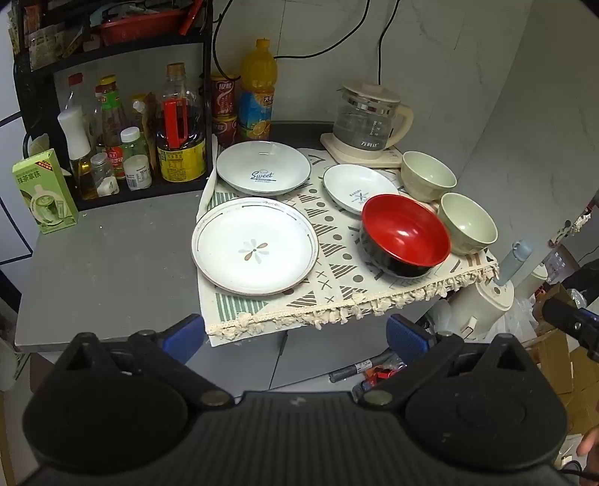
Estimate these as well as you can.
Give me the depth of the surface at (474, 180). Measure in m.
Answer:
It's about 1.081 meters away.
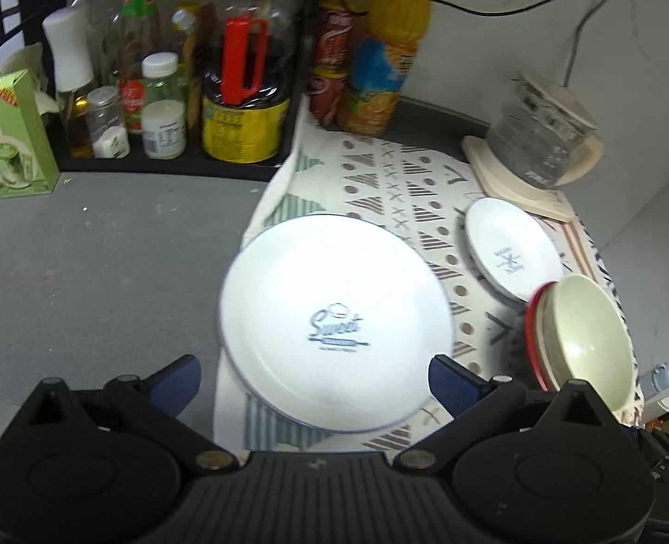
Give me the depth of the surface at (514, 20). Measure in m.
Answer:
It's about 0.395 meters away.
